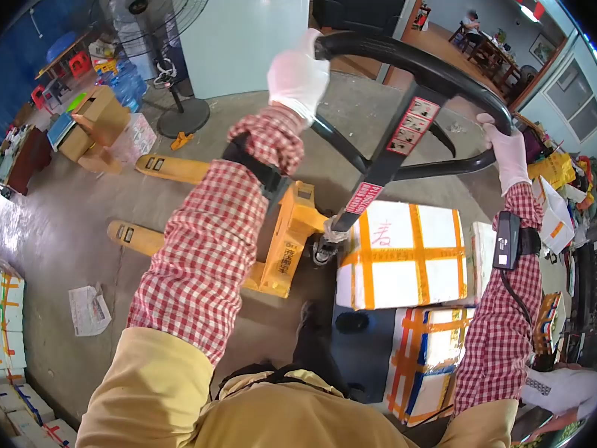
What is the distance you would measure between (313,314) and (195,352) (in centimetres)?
109.1

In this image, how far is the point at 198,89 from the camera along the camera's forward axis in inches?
60.65

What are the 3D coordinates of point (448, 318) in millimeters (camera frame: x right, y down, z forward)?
(693, 427, 827)

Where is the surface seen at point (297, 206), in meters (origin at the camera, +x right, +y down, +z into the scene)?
(-0.005, -0.072, 0.949)

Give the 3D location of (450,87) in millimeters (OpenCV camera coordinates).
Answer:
(190, -171, 202)

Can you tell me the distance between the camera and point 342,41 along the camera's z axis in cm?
19.5

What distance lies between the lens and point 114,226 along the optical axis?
3.785 ft

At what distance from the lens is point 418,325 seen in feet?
2.944

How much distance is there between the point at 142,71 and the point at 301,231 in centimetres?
232.4

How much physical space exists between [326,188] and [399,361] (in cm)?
105.3

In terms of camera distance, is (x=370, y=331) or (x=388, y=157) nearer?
(x=388, y=157)

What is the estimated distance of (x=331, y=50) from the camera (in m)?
0.206

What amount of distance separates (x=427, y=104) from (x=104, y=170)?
2.001m

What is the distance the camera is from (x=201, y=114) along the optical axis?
61.18 inches

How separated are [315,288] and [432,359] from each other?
0.721 m

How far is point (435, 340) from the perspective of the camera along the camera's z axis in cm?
78.1

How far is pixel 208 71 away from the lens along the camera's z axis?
144.8 centimetres

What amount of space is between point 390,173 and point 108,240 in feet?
5.157

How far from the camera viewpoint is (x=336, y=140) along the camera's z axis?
36.6 cm
